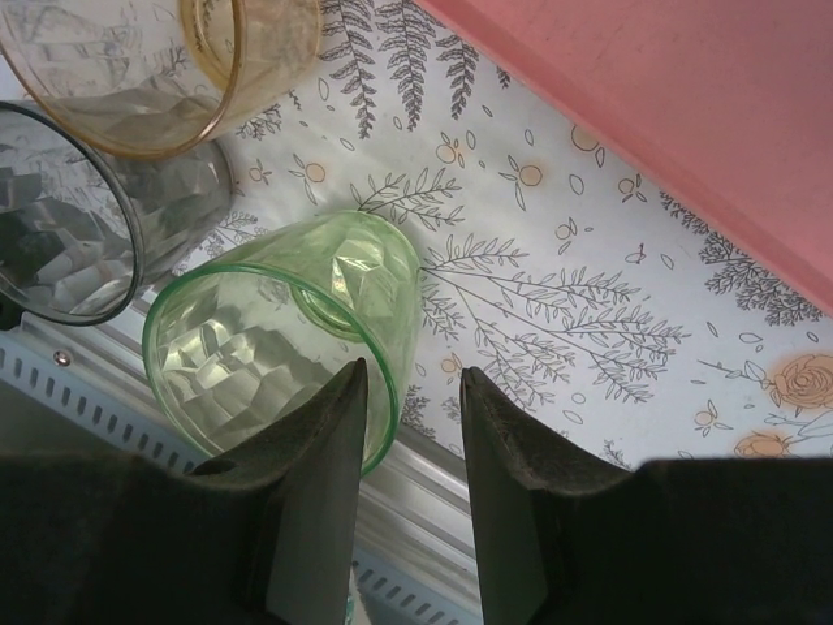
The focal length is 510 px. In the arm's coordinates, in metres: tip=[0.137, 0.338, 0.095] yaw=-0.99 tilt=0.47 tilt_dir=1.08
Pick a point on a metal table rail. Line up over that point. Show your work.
Metal table rail: at (430, 500)
Where the gripper would land: (413, 376)
Gap right in the picture ≈ -0.013 m, after correcting for the viewing angle (in raw pixels, the point is right of the landing spot)
Gap up in the picture ≈ -0.143 m
Picture right, in the arm's axes = (cos(yaw), sin(yaw)) = (cos(-0.99), sin(-0.99)) = (0.549, -0.836)
Picture up, in the arm's axes = (-sin(yaw), cos(yaw)) = (0.836, 0.549)
Move = gap right × picture right + gap up × picture up = -0.013 × (0.549, -0.836) + (-0.143) × (0.836, 0.549) = (-0.127, -0.068) m
Target = tip + move = (0.137, 0.338) + (-0.127, -0.068) = (0.010, 0.270) m
Distance to move = √((-0.127)² + (-0.068)²) = 0.144 m
Lined up before the move (within 0.02 m)? 0.144 ≥ 0.02, so no
